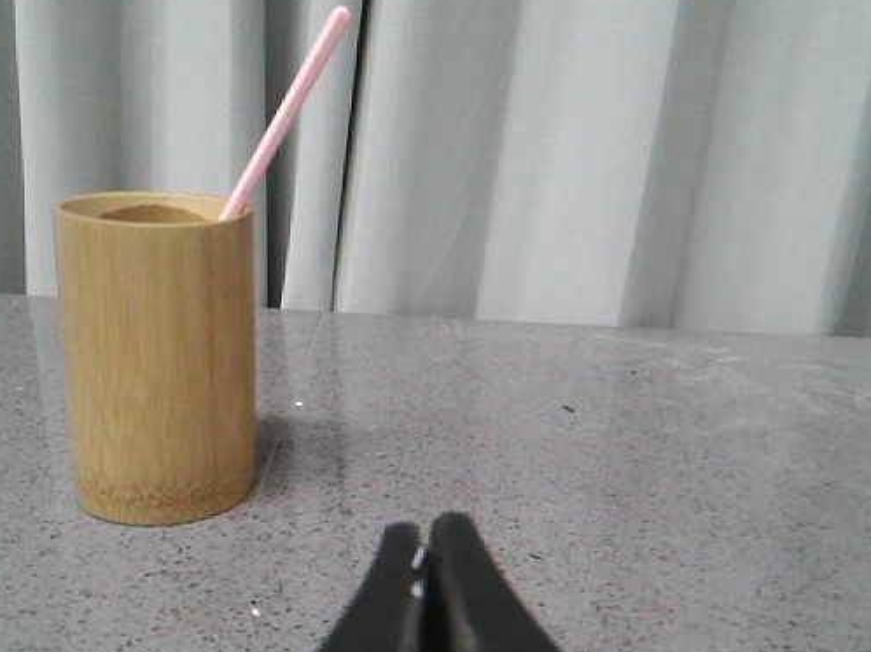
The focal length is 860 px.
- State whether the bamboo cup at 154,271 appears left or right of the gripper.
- Looks like left.
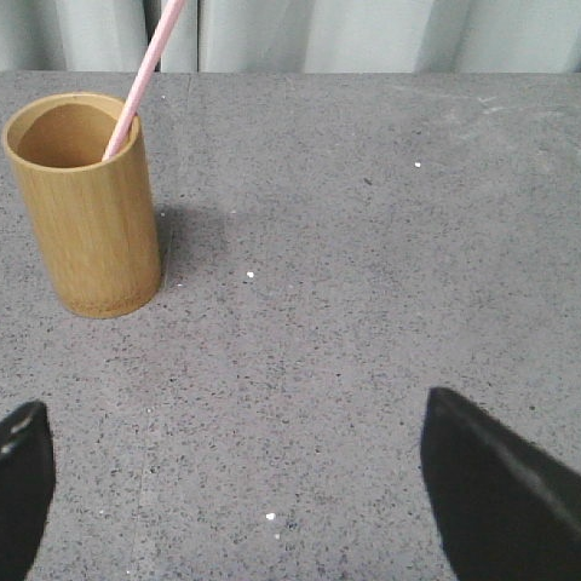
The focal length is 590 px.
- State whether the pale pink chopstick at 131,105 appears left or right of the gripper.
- Looks like left.
